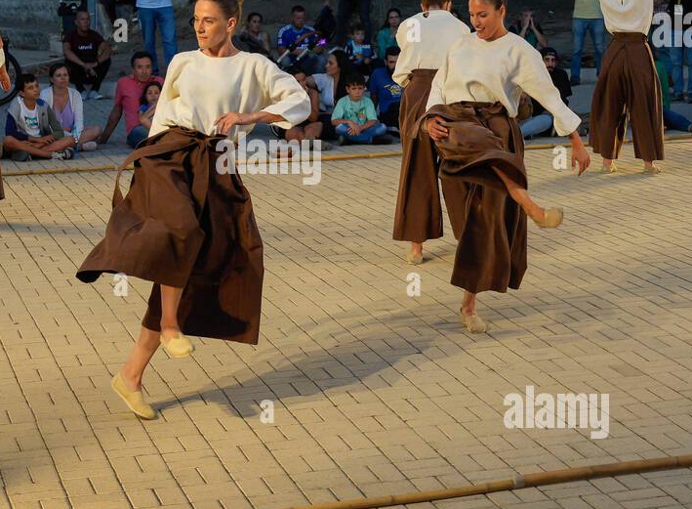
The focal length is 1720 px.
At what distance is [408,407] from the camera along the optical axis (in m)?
7.92

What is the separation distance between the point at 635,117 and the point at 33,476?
367 inches

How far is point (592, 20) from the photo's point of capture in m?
21.7

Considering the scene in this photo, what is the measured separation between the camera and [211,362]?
347 inches

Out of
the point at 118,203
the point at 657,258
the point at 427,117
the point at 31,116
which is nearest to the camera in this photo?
the point at 118,203

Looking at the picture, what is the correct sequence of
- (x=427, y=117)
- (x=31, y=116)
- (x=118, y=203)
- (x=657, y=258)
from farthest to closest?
(x=31, y=116) > (x=657, y=258) > (x=427, y=117) > (x=118, y=203)

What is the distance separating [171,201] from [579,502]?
7.49 feet

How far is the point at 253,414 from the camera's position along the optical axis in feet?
25.7

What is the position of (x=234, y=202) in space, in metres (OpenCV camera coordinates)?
(-0.50, -0.23, 7.79)

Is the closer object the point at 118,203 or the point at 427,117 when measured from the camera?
the point at 118,203

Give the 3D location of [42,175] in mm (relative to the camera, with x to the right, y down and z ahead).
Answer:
(-2809, -730, 15820)

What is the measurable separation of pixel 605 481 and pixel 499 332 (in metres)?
2.70

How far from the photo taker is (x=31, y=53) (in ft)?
91.4

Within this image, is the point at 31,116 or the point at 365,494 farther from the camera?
the point at 31,116

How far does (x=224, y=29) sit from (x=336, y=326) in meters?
2.37

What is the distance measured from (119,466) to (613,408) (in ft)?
7.51

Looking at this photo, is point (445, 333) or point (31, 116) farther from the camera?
point (31, 116)

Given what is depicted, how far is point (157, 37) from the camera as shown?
26636mm

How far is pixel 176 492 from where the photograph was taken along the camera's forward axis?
6.67 m

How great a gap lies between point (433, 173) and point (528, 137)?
682 centimetres

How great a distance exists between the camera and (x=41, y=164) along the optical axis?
16.4 metres

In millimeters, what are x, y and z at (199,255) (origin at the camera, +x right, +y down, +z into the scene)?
(-659, 5, 7735)

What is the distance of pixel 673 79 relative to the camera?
20.6 meters
